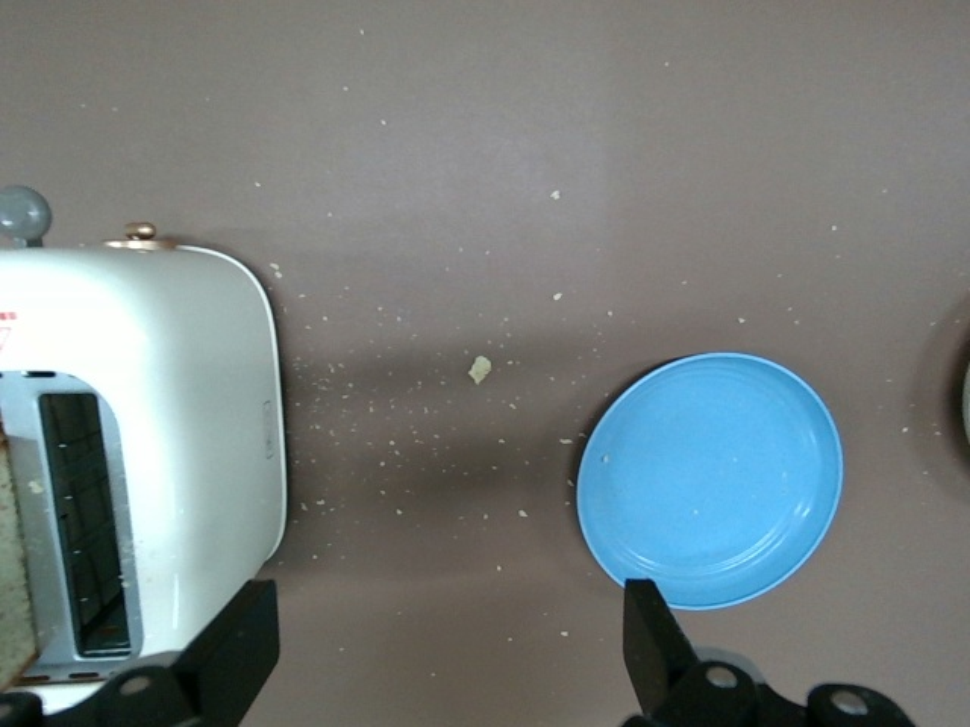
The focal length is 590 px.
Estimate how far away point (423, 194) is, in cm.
39.7
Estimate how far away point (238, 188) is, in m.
0.389
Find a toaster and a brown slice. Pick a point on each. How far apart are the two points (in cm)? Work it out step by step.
Toaster: at (167, 439), depth ≈ 26.1 cm
Brown slice: at (12, 568), depth ≈ 25.9 cm
Gap in the image plane ≈ 8.9 cm
Depth gap = 26.1 − 25.9 = 0.2 cm
Straight-line distance = √(gap in the image plane² + depth gap²) = √(8.9² + 0.2²) = 8.9 cm
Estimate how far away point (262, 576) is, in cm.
44.2
